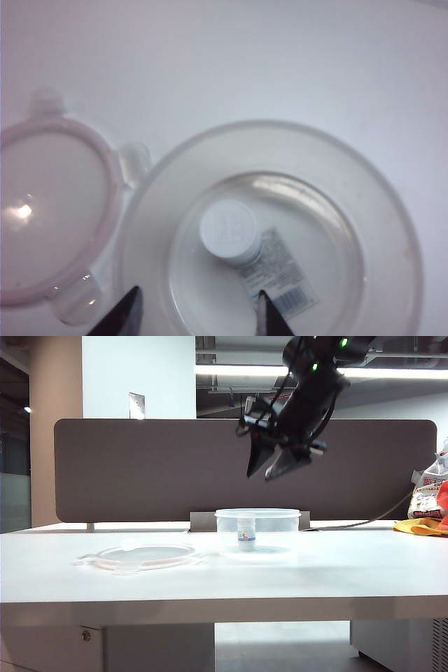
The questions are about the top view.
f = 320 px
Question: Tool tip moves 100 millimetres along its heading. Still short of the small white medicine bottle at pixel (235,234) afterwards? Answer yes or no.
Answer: No.

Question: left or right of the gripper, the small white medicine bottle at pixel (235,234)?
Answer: Right.

